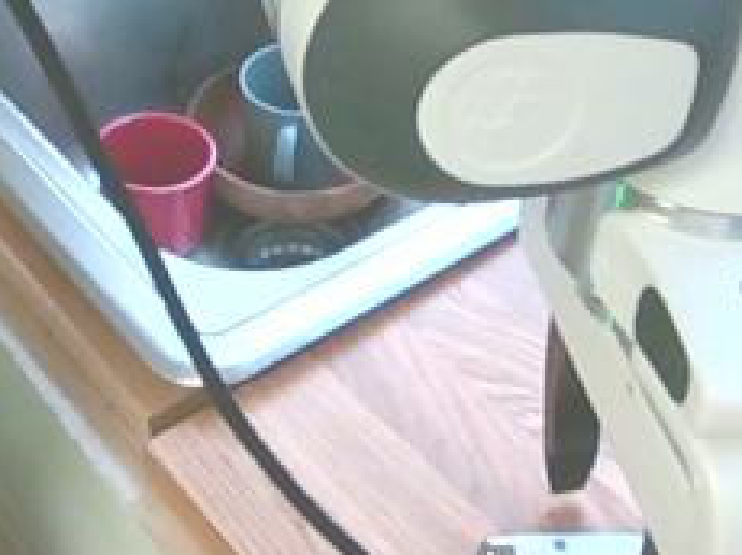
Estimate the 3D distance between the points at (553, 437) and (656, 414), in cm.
12.9
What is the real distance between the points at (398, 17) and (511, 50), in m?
0.027
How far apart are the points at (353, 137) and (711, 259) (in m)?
0.118
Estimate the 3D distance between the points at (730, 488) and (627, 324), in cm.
5.2
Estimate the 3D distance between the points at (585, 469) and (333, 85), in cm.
30.1
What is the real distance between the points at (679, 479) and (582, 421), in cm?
13.7
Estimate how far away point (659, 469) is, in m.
0.395
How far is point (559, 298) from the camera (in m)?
0.482
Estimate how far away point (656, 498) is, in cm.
39.9
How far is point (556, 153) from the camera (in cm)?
31.3
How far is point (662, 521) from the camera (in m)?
0.394
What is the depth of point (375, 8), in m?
0.296
